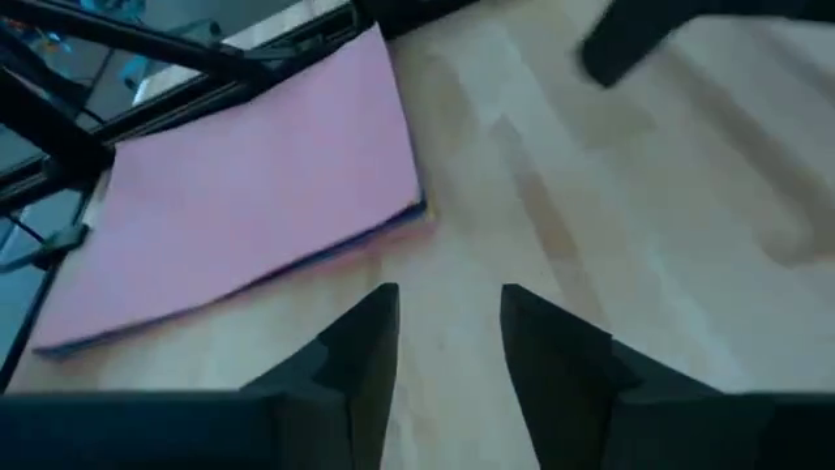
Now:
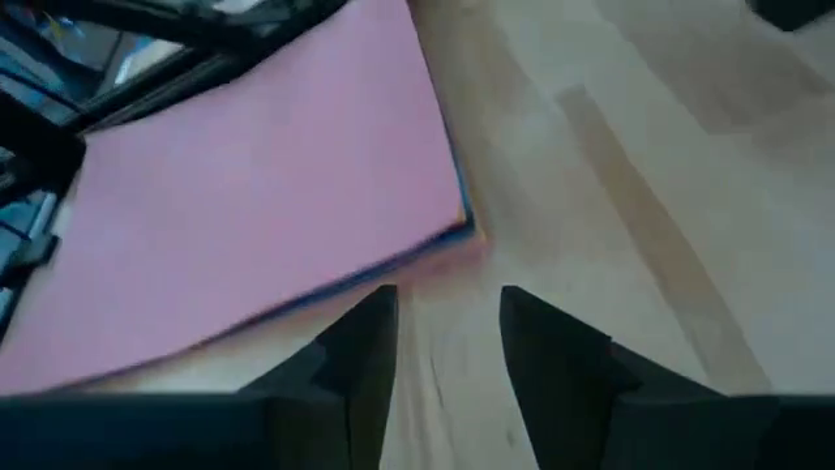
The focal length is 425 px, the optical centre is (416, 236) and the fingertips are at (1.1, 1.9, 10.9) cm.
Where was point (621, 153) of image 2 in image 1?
[528, 162]
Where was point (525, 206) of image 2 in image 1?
[463, 197]
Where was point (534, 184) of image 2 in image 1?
[469, 182]
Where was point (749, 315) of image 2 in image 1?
[593, 264]
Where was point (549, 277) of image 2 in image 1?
[477, 245]
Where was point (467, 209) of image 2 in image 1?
[422, 193]
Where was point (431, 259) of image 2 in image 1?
[395, 231]
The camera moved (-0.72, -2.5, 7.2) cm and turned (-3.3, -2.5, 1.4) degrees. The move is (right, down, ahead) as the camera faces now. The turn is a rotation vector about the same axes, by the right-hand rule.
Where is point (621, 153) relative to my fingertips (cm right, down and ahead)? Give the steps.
In image 1: (528, 162)
Lens distortion: small
With the camera's turn undone = (528, 162) rotated by (3.3, 2.5, -1.4) degrees = (547, 132)
Shift in x = 547 − 621 = -74 px
Pixels from centre = 547 − 416 = 131 px
Depth = (focal length × move right − pixels from centre × move ahead) ÷ shift = (425 × (-0.72) − 131 × 7.2) ÷ (-74) = (-306 − 943.2) ÷ (-74) = -1249.2 ÷ (-74) = 16.9 cm
Right of the camera = (x − centre x) × depth ÷ focal length = (621 − 416) × 16.9 ÷ 425 = 8.2 cm
Down from the camera = (y − centre y) × depth ÷ focal length = (153 − 236) × 16.9 ÷ 425 = -3.3 cm
Offset = (right, down, depth) − fingertips = (8.2, -3.3, 16.9) − (1.1, 1.9, 10.9) = (7.1, -5.2, 6.0) cm
Would closing now pinch that exact spot? no
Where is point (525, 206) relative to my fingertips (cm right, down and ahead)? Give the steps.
In image 1: (463, 197)
Lens distortion: small
With the camera's turn undone = (463, 197) rotated by (3.3, 2.5, -1.4) degrees = (481, 170)
Shift in x = 481 − 525 = -44 px
Pixels from centre = 481 − 416 = 65 px
Depth = (focal length × move right − pixels from centre × move ahead) ÷ shift = (425 × (-0.72) − 65 × 7.2) ÷ (-44) = (-306 − 468) ÷ (-44) = -774 ÷ (-44) = 17.6 cm
Right of the camera = (x − centre x) × depth ÷ focal length = (525 − 416) × 17.6 ÷ 425 = 4.5 cm
Down from the camera = (y − centre y) × depth ÷ focal length = (206 − 236) × 17.6 ÷ 425 = -1.2 cm
Offset = (right, down, depth) − fingertips = (4.5, -1.2, 17.6) − (1.1, 1.9, 10.9) = (3.4, -3.1, 6.7) cm
Would closing now pinch that exact spot? no
